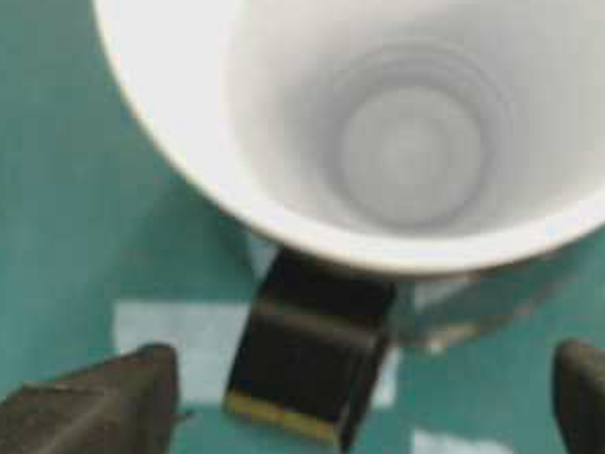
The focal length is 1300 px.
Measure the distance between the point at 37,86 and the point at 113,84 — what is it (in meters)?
0.01

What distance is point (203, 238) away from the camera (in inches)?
9.56

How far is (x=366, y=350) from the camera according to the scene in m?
0.17

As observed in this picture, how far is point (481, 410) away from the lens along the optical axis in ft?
0.76

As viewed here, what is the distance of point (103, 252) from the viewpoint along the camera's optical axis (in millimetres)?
243

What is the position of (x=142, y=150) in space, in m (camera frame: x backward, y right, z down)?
(-0.249, -0.030, -0.014)

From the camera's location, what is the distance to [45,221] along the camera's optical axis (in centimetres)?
24.6

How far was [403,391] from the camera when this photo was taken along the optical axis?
23.2cm

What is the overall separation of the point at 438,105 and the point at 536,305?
0.04 m

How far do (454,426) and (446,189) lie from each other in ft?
0.14

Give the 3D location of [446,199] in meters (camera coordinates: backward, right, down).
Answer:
(-0.233, 0.026, -0.005)

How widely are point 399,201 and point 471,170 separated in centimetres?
1.4

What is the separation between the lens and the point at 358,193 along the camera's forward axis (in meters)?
0.23

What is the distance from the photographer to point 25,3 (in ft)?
0.85

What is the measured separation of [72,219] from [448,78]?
7.4 cm

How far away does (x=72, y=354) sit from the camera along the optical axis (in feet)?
0.78

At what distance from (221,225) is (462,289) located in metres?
0.05

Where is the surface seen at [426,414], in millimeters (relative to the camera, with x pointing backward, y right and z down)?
(-231, 22, 33)
